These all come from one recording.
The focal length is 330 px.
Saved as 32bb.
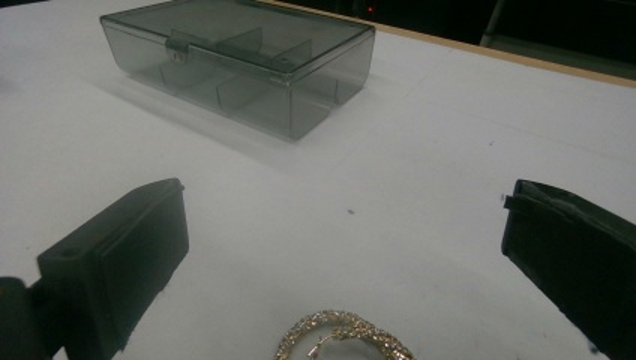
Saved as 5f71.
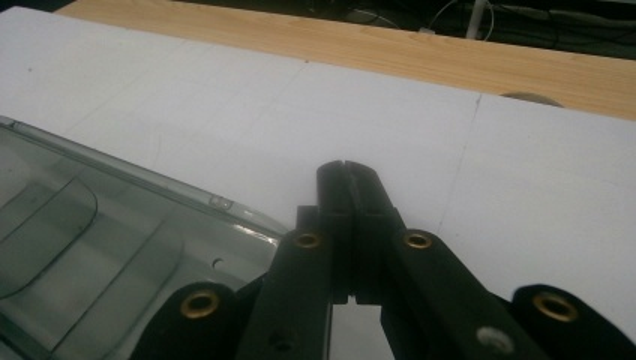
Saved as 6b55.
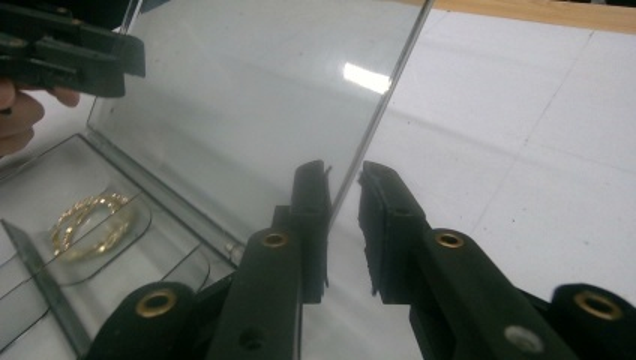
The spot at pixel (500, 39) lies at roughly 27.5 cm from the camera.
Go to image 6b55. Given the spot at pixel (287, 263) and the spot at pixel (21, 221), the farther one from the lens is the spot at pixel (21, 221).
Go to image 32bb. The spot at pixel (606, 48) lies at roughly 135.2 cm from the camera.
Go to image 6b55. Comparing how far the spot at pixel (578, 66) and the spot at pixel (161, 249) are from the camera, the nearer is the spot at pixel (161, 249).
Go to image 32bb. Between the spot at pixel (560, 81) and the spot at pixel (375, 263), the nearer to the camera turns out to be the spot at pixel (375, 263).
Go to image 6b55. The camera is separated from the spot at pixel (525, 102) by 21.8 cm.
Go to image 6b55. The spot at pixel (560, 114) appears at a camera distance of 20.6 cm.
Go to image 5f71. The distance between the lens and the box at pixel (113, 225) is 14.8 cm.
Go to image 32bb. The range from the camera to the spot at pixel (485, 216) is 17.7 cm.
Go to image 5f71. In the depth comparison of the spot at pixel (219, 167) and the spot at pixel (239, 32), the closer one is the spot at pixel (219, 167).
